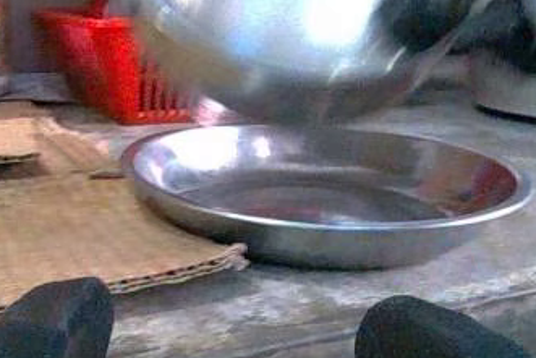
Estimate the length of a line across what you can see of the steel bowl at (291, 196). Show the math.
True span: about 15.0 cm
Edges: (135, 189), (521, 207)
Span in the image = sqrt((521 - 135)^2 + (207 - 189)^2) = 386 px
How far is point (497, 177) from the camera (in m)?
0.293
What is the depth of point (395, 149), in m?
0.359
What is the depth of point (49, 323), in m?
0.081
